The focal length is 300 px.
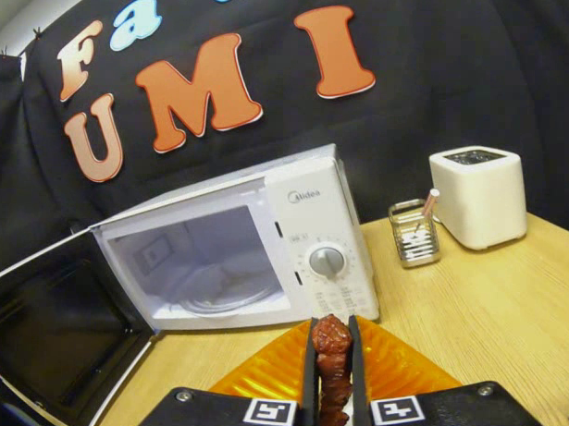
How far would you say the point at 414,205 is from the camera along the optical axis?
0.540 meters

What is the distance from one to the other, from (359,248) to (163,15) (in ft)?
3.111

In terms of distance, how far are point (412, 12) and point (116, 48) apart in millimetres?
939

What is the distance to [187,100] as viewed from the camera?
0.734 metres

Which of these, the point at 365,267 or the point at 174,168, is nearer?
the point at 365,267

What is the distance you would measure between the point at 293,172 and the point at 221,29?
0.665 m

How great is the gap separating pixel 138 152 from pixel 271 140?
423mm

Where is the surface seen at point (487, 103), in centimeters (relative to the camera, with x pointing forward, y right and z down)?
(60.4, 54.2, -33.4)

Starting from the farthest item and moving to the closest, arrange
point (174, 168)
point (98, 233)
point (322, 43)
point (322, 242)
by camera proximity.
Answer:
point (174, 168) → point (322, 43) → point (98, 233) → point (322, 242)

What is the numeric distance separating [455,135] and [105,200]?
111.4 centimetres

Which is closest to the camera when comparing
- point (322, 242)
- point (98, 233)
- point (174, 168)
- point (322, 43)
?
point (322, 242)

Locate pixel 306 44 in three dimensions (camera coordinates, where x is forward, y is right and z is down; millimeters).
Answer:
(646, 42, -493)

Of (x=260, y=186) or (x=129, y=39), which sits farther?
(x=129, y=39)

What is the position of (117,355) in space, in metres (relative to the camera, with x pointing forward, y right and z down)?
(0.356, -0.275, 0.259)

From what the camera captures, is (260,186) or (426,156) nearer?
(260,186)

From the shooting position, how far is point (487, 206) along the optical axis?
37.3 cm

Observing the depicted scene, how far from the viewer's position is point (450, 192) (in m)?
0.462

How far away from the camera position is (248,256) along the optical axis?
0.631m

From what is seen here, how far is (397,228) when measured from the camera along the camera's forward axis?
18.70 inches

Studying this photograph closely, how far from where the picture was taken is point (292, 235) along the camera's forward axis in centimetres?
32.9

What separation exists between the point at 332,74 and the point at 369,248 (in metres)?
0.495

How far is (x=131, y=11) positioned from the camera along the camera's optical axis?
67.6 cm

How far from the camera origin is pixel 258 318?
1.403 feet
